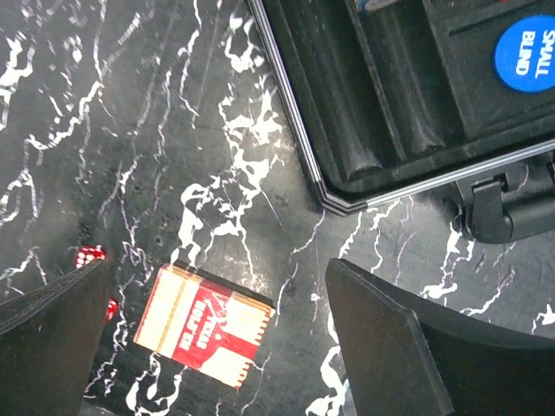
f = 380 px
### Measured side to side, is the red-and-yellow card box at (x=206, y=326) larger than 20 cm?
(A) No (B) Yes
(A) No

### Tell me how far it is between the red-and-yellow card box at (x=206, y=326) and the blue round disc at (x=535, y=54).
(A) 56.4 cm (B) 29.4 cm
(B) 29.4 cm

